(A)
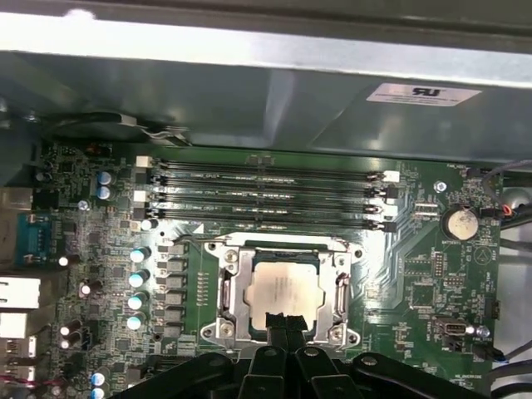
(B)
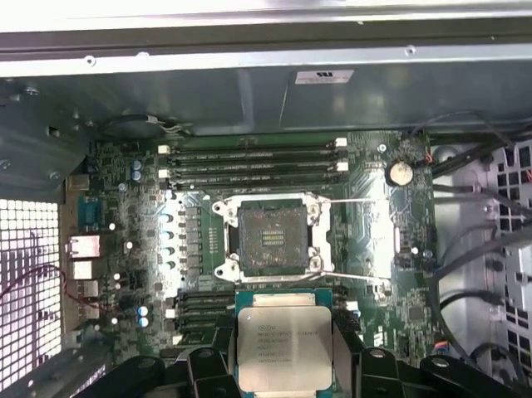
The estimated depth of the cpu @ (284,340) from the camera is 5.7 in.
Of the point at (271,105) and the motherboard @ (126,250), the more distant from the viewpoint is the motherboard @ (126,250).
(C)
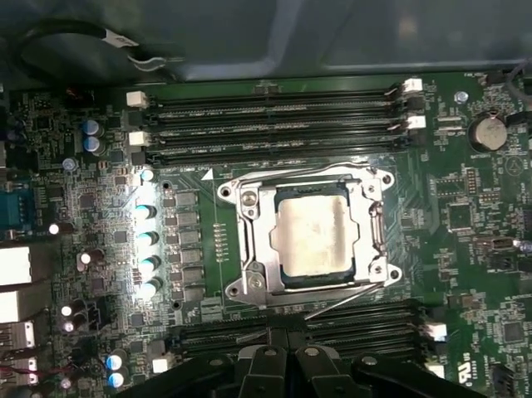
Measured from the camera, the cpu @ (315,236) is 7.3 in away.
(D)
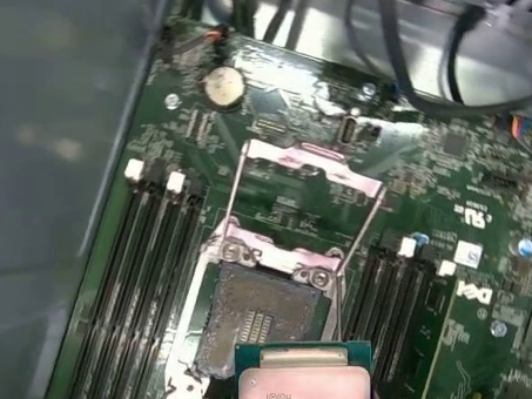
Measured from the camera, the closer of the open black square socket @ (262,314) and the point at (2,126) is the point at (2,126).
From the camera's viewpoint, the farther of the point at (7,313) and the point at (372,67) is the point at (372,67).
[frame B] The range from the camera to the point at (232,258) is 11.2 in.
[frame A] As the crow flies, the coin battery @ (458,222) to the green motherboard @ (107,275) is 9.1 in.
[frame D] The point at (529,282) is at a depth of 9.5 in.
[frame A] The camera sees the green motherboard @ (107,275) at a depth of 8.3 in.
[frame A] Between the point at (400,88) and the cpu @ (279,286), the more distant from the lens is the cpu @ (279,286).
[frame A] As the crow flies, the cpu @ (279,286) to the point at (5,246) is 6.4 in.
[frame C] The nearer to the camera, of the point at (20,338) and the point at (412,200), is the point at (20,338).
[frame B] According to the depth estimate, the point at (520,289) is 8.2 in from the camera.
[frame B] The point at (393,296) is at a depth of 11.3 in.
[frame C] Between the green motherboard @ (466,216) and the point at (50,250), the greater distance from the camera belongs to the green motherboard @ (466,216).
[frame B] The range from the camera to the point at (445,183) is 12.1 in.
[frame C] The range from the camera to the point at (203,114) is 7.3 in.
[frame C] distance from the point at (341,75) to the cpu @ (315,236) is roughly 3.8 in
